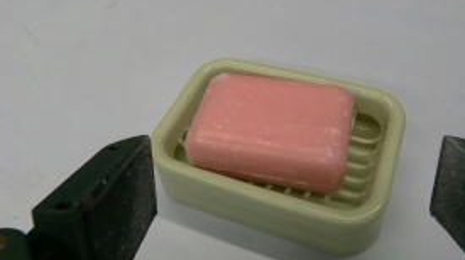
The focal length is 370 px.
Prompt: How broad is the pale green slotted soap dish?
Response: 12.0 centimeters.

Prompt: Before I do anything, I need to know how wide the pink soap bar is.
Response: 7.4 centimeters.

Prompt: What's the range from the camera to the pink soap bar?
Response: 17.1 centimeters.

